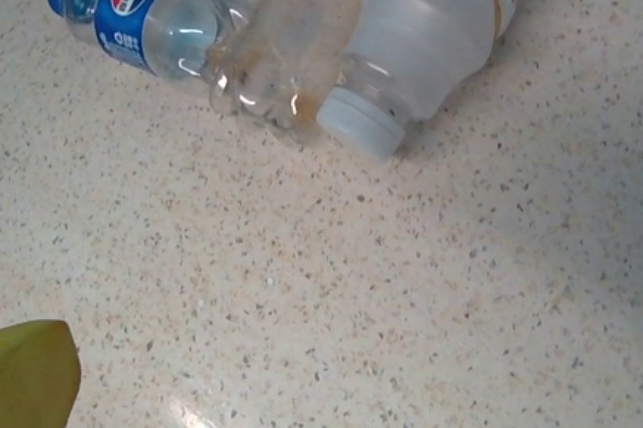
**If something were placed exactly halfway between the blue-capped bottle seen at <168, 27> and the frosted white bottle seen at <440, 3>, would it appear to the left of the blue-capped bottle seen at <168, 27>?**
No.

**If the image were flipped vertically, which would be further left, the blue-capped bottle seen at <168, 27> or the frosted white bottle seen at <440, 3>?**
The blue-capped bottle.

